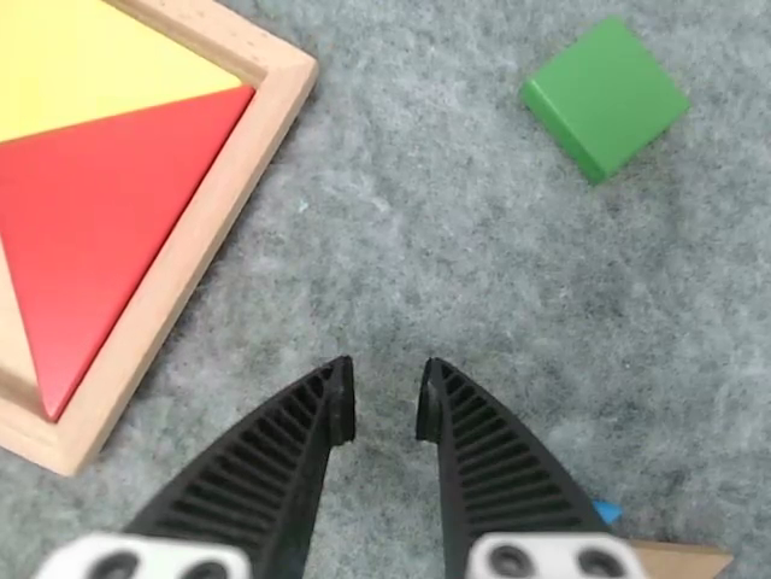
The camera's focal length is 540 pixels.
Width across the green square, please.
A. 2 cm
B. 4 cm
B
